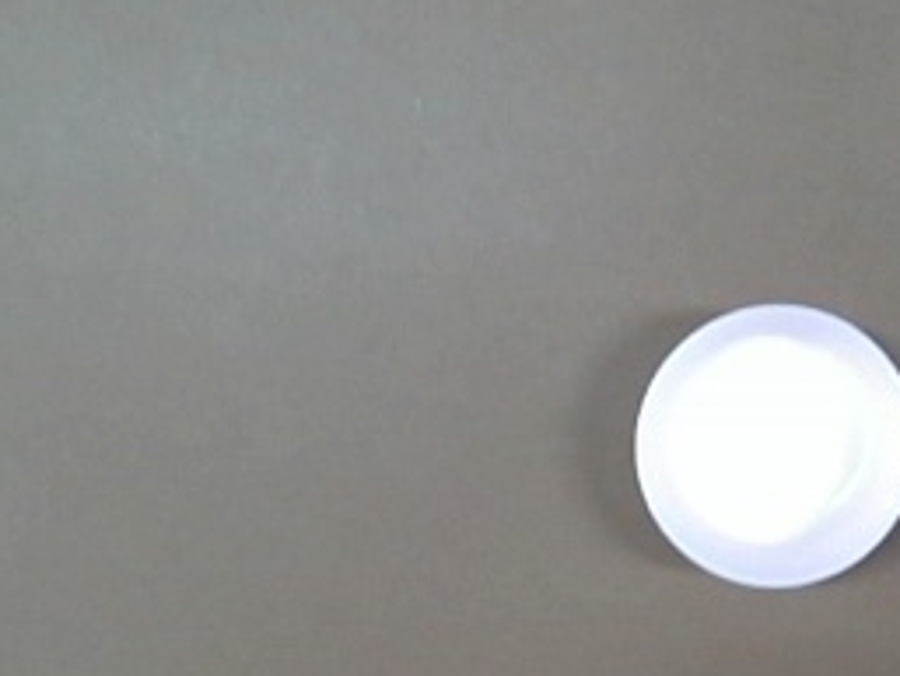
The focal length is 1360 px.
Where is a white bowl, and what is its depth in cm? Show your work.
Position in the image: (779, 443)
Edge pixels: (775, 306), (775, 590)
Span in the image = 590 − 306 = 284 px
Real span ≈ 12.5 cm
Distance from the camera = focal length × real span ÷ span in the image = 1360 × 12.5 ÷ 284 = 59.9 cm
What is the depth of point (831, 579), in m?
0.629
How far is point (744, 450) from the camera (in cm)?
62.2
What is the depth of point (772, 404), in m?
0.619
